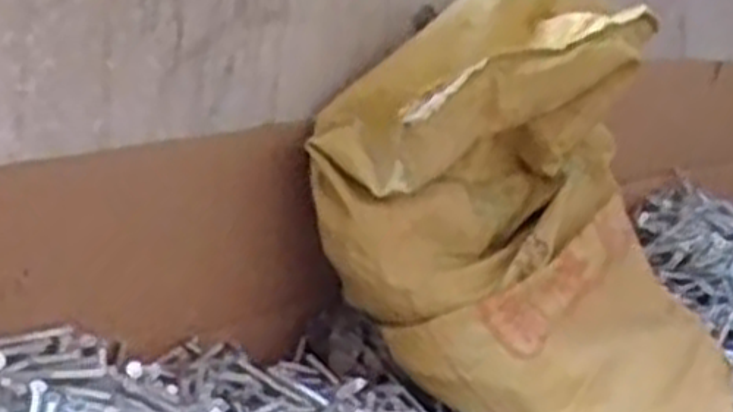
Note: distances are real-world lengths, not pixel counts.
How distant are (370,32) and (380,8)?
23mm

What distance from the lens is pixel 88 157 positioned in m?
0.709

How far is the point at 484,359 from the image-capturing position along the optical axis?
81.0 centimetres

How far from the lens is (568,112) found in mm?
943

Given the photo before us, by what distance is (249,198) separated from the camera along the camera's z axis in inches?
33.52

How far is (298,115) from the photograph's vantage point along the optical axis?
87.7 centimetres

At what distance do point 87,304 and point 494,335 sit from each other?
29.2cm

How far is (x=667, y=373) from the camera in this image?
0.919 meters

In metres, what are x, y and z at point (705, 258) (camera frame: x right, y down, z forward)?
(0.415, 0.064, 1.332)

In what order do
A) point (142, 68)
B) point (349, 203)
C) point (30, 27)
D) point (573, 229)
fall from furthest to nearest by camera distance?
point (573, 229), point (349, 203), point (142, 68), point (30, 27)

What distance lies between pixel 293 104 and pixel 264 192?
0.072 meters

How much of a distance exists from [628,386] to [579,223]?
0.605 ft

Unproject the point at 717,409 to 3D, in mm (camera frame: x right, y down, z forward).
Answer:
(298, 173, 920)

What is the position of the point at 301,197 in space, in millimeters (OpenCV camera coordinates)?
(-52, -7, 882)

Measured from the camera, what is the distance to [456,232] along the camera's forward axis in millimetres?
882

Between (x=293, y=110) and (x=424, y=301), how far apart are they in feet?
0.601

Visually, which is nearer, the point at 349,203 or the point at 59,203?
the point at 59,203

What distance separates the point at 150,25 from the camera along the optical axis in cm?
73.1

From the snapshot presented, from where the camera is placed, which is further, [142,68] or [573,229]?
[573,229]

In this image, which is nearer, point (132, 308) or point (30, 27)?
point (30, 27)

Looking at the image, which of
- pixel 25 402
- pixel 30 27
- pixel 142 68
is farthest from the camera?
pixel 142 68

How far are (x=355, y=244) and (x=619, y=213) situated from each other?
1.034ft

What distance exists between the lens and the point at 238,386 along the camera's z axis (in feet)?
2.475
